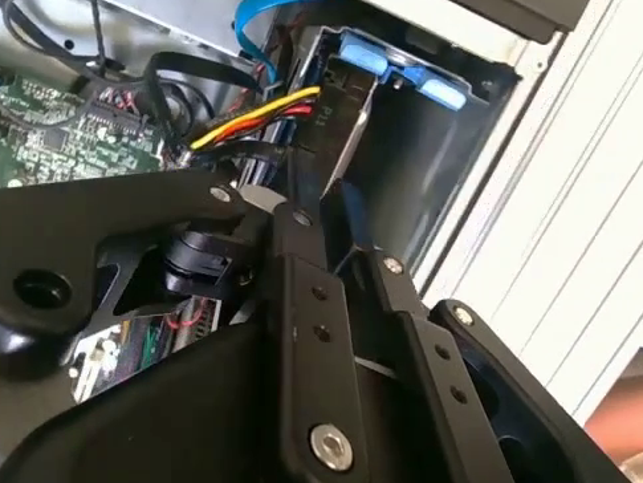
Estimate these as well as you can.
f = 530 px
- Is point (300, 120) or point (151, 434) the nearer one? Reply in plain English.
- Of the two, point (300, 120) and point (151, 434), the one nearest the camera is point (151, 434).
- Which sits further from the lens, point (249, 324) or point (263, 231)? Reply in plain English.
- Between point (263, 231) and point (249, 324), the more distant from the lens is point (263, 231).
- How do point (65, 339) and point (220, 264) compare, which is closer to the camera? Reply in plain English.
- Between point (65, 339) and point (220, 264), the one more in the foreground is point (65, 339).
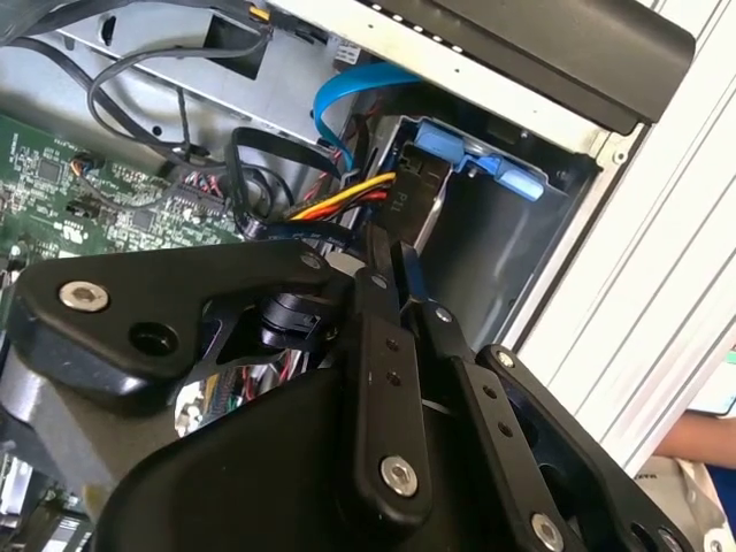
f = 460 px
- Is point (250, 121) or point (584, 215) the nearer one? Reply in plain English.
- Of the two, point (250, 121) and point (584, 215), the one nearest the camera is point (584, 215).
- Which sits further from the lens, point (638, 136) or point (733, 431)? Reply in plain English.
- Between point (733, 431) and point (638, 136), the more distant from the lens is point (733, 431).
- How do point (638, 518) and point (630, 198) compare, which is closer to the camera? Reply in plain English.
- Between point (638, 518) and point (630, 198), the one more in the foreground is point (638, 518).
